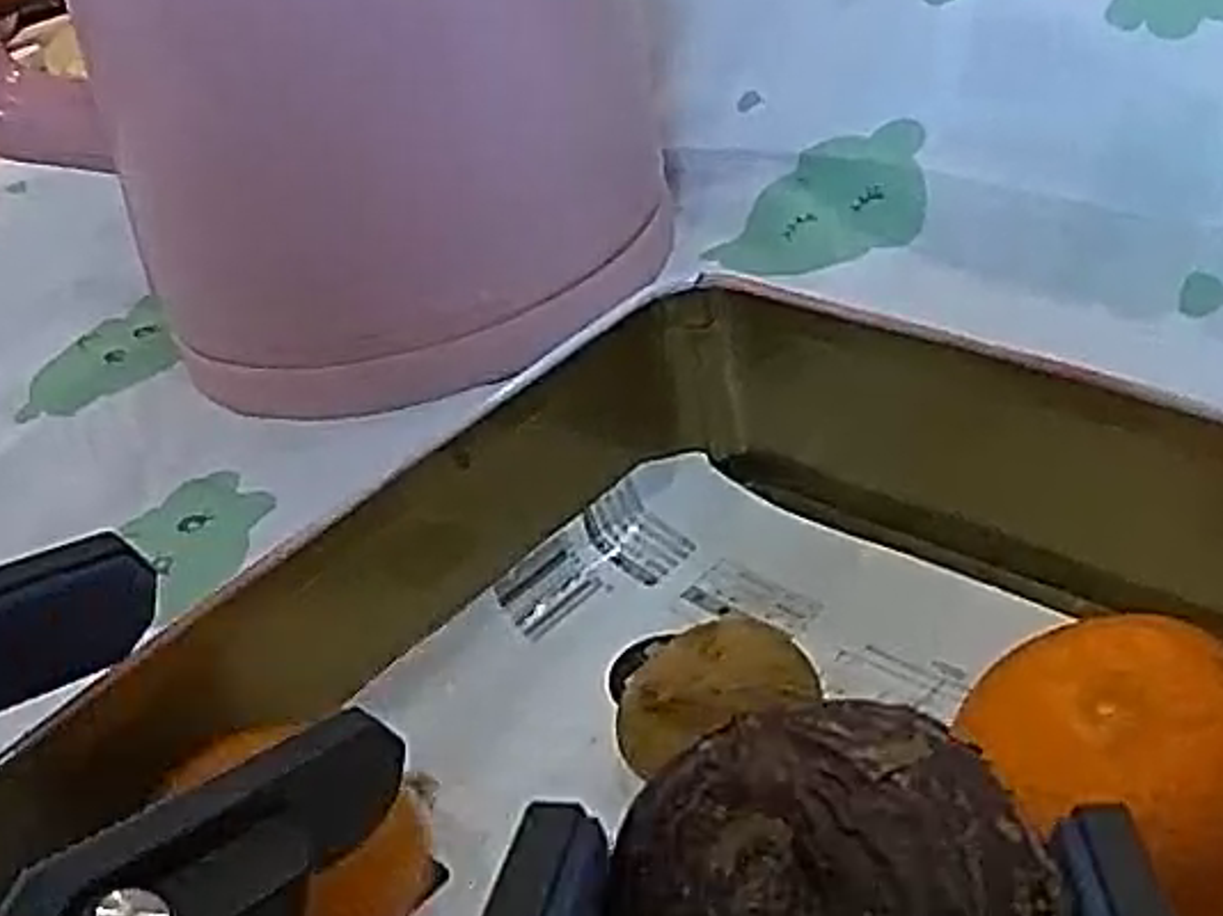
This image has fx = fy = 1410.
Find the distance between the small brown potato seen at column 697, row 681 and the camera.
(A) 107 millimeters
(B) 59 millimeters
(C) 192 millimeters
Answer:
C
